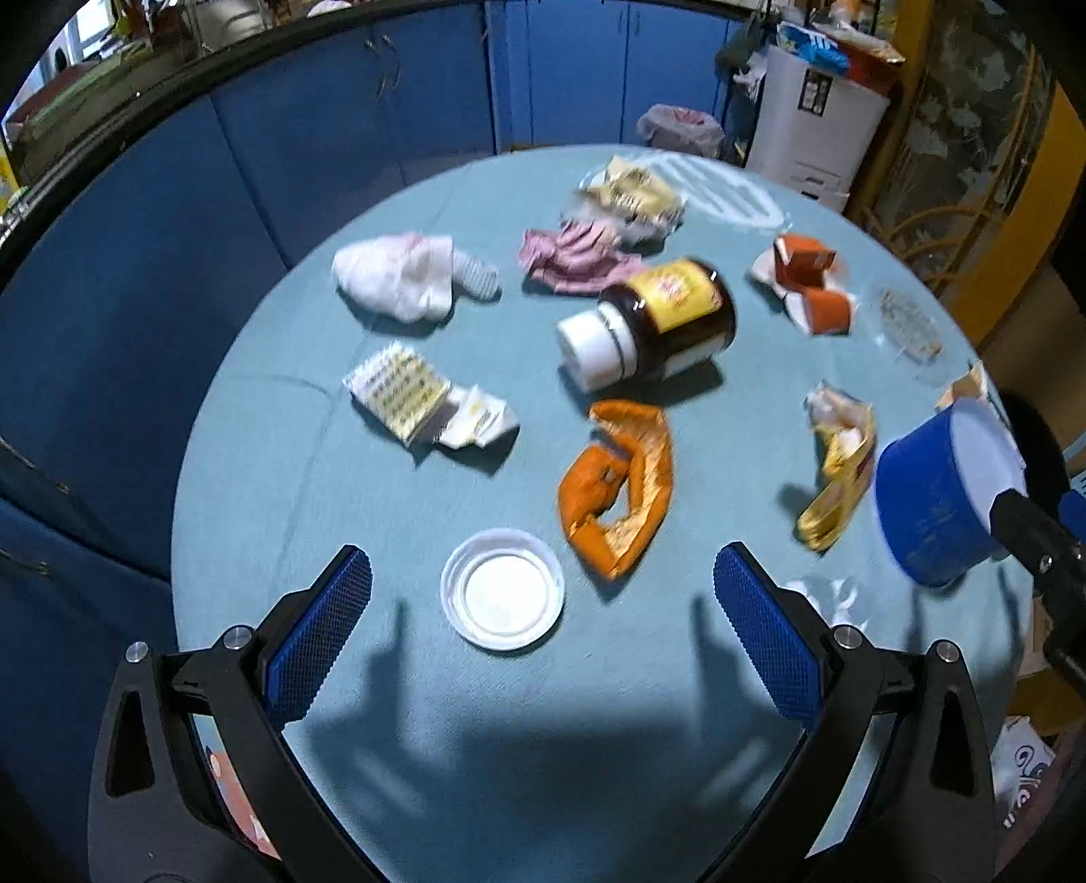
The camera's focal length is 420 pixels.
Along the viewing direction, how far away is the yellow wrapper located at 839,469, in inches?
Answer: 4.6 in.
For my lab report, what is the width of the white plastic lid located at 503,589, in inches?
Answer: About 1.7 in across.
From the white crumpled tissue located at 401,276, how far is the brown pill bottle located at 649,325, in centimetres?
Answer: Close to 11.5 cm.
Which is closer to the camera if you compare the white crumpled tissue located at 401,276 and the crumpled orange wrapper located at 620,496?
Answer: The crumpled orange wrapper is closer to the camera.
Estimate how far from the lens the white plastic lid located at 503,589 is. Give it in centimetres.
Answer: The depth is 13.7 cm.
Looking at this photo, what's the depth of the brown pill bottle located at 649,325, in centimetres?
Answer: I'd estimate 14.5 cm.
